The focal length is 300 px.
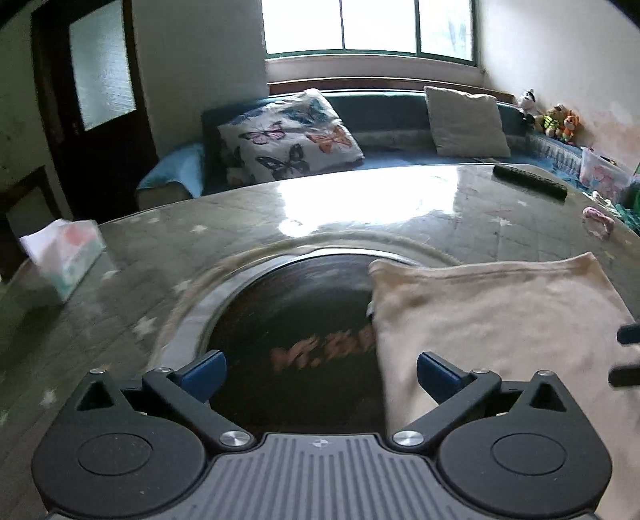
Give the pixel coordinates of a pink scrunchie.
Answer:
[598,220]

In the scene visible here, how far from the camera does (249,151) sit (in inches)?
49.21

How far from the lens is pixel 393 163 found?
4.687ft

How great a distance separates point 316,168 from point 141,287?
3.819 ft

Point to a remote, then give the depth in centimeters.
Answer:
(530, 182), 44.1 centimeters

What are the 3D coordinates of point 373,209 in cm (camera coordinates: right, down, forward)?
(6.5, -9.4, 37.3)

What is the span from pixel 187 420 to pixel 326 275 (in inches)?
8.80

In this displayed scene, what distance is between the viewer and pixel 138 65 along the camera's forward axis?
3.797 ft

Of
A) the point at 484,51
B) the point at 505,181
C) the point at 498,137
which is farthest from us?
the point at 484,51

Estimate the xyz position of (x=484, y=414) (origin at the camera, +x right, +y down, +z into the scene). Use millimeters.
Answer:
(52, 43, 80)

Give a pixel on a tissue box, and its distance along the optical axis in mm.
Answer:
(70, 258), 275 mm

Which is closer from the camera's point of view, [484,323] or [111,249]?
[484,323]

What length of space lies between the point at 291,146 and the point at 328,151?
0.18 meters

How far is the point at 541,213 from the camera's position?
0.36 m

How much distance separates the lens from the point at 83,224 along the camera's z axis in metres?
0.31

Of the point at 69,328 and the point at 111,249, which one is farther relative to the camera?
the point at 111,249

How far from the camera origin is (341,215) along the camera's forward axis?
1.195ft

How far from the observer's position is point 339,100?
1.46 meters

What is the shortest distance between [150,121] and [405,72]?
2.00m

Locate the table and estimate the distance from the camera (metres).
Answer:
[400, 208], 0.374 metres

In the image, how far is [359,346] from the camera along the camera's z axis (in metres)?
0.22
